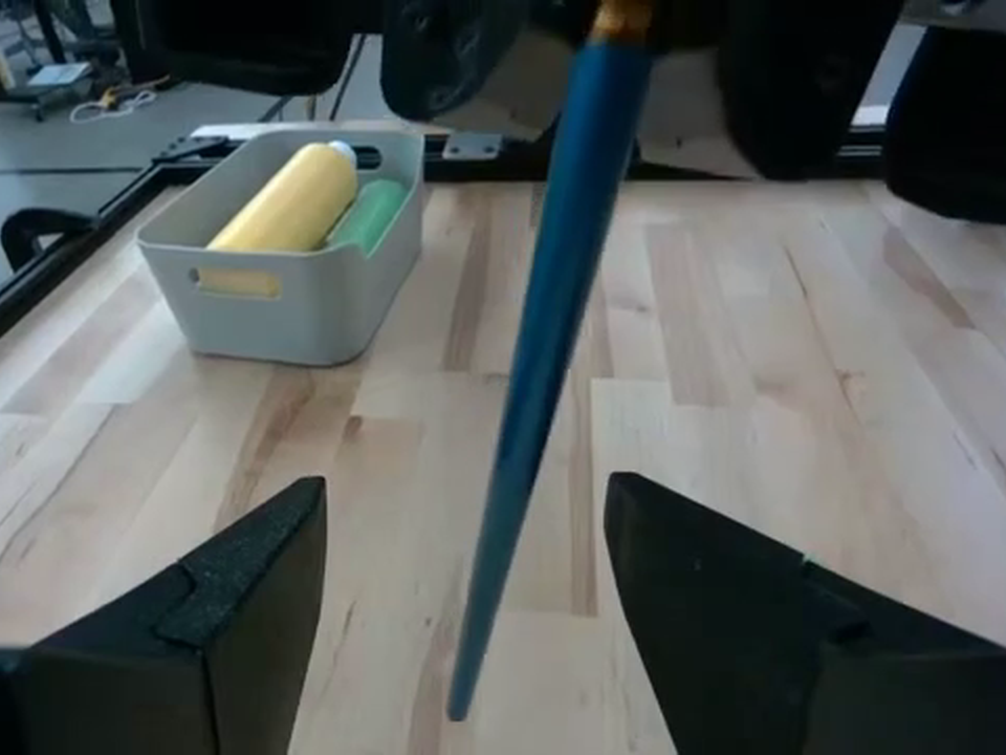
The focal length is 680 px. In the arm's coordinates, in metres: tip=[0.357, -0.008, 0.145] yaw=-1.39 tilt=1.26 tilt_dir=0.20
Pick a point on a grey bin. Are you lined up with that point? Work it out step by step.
Grey bin: pixel (309, 326)
Spot straight below the gripper: below the image
Offset right in the image ≈ -0.076 m
Offset up in the image ≈ 0.256 m
Image right, in the arm's axes = (cos(yaw), sin(yaw)) = (cos(-1.39), sin(-1.39)) = (0.180, -0.984)
Image up, in the arm's axes = (-sin(yaw), cos(yaw)) = (0.984, 0.180)
Move = offset right × image right + offset up × image up = -0.076 × (0.180, -0.984) + 0.256 × (0.984, 0.180) = (0.238, 0.121) m
Goal = tip + move = (0.357, -0.008) + (0.238, 0.121) = (0.595, 0.113) m
Distance to move = √(0.238² + 0.121²) = 0.267 m
Lined up (within 0.02 m)? 0.267 ≥ 0.02, so no
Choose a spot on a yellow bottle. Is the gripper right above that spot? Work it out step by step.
Yellow bottle: pixel (290, 212)
Spot straight below the gripper: below the image
Offset right in the image ≈ -0.088 m
Offset up in the image ≈ 0.323 m
Image right, in the arm's axes = (cos(yaw), sin(yaw)) = (cos(-1.39), sin(-1.39)) = (0.180, -0.984)
Image up, in the arm's axes = (-sin(yaw), cos(yaw)) = (0.984, 0.180)
Move = offset right × image right + offset up × image up = -0.088 × (0.180, -0.984) + 0.323 × (0.984, 0.180) = (0.302, 0.145) m
Goal = tip + move = (0.357, -0.008) + (0.302, 0.145) = (0.659, 0.137) m
Distance to move = √(0.302² + 0.145²) = 0.335 m
Lined up (within 0.02 m)? 0.335 ≥ 0.02, so no
